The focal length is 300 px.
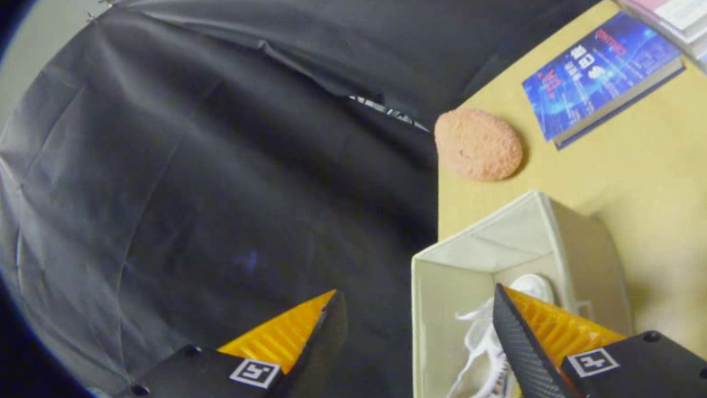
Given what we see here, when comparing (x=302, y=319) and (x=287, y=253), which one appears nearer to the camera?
(x=302, y=319)

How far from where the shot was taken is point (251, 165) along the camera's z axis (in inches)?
24.85

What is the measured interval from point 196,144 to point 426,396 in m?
0.681

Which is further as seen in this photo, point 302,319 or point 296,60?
point 296,60

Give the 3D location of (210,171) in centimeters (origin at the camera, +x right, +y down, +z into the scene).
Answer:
(-31.9, -6.3, 59.8)

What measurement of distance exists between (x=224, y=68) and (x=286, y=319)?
782 mm

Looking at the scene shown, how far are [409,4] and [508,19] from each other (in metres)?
0.240

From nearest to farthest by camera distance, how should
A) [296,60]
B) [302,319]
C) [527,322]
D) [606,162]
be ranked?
[527,322]
[302,319]
[606,162]
[296,60]

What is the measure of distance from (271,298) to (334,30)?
0.715 m

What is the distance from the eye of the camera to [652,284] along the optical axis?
0.183 m

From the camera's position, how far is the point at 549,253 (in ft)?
1.049

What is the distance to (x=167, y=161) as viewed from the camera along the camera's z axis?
1.855ft

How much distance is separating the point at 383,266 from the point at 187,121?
1.972 feet

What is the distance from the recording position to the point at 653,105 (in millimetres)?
217

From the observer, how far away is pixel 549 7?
43.4 centimetres

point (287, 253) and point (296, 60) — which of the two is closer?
point (287, 253)

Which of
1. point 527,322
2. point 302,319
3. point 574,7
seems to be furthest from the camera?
point 574,7

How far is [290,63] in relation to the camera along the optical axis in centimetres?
72.4

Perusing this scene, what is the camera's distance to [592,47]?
0.296 m

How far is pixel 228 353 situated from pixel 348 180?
0.649 m

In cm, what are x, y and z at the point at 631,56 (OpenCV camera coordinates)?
(37.6, -23.2, 22.5)

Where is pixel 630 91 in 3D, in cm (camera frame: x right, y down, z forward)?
(35.6, -16.3, 23.5)

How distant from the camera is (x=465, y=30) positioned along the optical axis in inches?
22.18
